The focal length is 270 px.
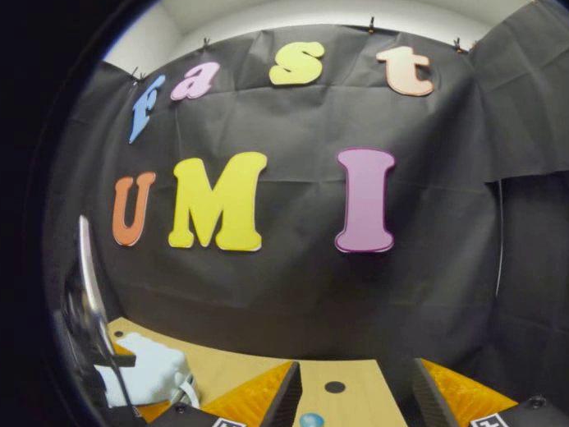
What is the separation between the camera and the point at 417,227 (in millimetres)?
727

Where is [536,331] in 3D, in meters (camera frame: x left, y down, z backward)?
(-0.728, 0.358, -0.453)

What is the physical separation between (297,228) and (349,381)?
52.0 cm

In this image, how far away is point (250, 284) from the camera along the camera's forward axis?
2.571 ft

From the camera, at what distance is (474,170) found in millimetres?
725

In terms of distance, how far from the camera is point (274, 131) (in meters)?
0.827

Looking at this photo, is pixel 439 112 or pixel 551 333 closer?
pixel 551 333

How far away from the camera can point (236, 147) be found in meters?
0.847

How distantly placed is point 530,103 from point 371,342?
1053 mm

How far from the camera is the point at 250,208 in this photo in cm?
81.3

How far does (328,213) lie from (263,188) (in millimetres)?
214

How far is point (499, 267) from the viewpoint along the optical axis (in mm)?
680

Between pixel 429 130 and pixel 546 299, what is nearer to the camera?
pixel 546 299

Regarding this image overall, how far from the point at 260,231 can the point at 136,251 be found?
48.4cm

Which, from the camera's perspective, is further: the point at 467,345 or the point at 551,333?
the point at 467,345

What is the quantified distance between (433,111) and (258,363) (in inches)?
42.11

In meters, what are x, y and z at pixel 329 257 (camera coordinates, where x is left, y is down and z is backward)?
(-0.128, 0.140, -0.748)

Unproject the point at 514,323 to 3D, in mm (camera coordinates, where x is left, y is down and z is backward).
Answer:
(-717, 367, -550)

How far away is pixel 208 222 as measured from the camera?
83.3 centimetres

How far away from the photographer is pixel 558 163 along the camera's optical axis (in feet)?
1.475

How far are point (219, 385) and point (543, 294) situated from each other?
992mm
